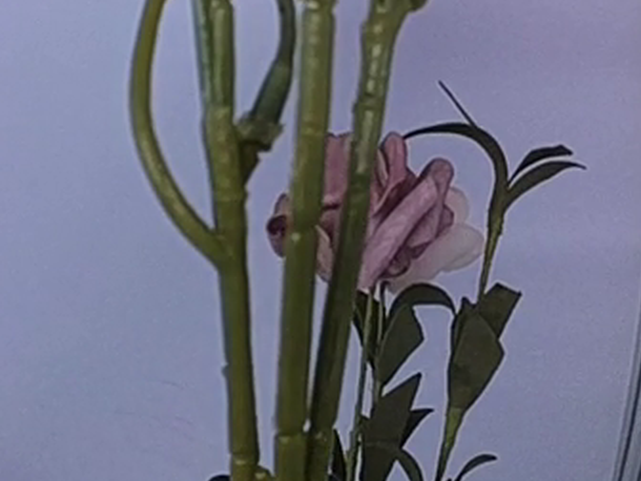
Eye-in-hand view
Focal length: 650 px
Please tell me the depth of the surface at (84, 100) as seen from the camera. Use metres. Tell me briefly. In this image, the depth of the surface at (84, 100) is roughly 0.458 m.
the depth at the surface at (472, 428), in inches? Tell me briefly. The camera is separated from the surface at (472, 428) by 20.6 in.
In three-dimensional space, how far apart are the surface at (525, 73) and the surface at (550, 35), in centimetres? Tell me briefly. The distance of the surface at (525, 73) from the surface at (550, 35) is about 3.4 cm.
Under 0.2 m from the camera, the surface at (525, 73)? no
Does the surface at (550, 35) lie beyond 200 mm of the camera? yes
